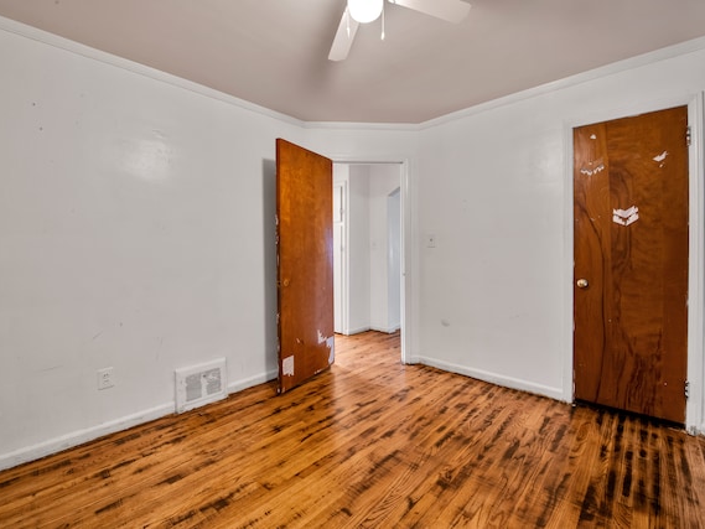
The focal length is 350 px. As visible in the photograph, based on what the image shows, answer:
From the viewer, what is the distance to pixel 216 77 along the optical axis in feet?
8.06

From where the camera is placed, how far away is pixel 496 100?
2.86 metres

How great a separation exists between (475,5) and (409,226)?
76.4 inches

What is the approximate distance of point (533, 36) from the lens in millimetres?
2000

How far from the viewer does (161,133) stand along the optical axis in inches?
94.3

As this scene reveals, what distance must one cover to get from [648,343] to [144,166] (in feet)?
11.5

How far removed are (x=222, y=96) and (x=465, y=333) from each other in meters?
2.82

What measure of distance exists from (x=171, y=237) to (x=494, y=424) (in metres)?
2.53

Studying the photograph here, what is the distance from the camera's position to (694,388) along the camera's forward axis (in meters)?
2.12

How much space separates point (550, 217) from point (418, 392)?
1.69 m

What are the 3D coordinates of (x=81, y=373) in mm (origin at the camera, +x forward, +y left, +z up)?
(2068, 1611, -646)

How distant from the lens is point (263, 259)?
9.91ft

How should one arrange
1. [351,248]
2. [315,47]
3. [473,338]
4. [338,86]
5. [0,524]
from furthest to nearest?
[351,248]
[473,338]
[338,86]
[315,47]
[0,524]

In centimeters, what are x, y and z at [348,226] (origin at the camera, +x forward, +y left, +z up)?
(463, 5, 51)

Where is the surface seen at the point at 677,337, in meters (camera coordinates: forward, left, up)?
(2.20, -2.03, -0.46)

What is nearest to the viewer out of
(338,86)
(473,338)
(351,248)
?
(338,86)

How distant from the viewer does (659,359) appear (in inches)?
88.8

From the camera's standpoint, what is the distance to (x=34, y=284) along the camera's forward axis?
192 cm

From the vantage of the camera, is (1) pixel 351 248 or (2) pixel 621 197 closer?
(2) pixel 621 197

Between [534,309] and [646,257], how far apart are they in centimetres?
77

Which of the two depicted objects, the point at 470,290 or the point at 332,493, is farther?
the point at 470,290

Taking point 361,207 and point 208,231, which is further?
point 361,207

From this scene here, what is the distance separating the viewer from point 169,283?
2.44 metres
